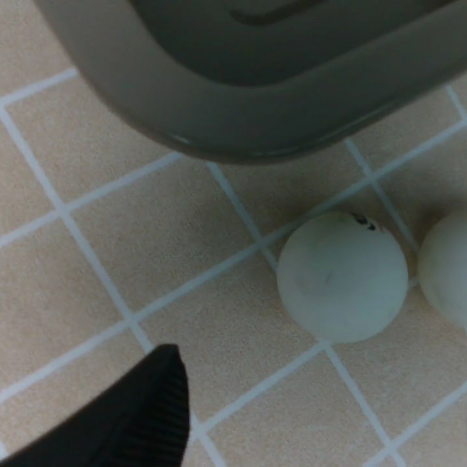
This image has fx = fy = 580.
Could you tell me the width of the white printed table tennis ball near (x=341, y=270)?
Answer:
0.040 meters.
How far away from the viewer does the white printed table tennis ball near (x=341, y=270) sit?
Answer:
0.166 meters.
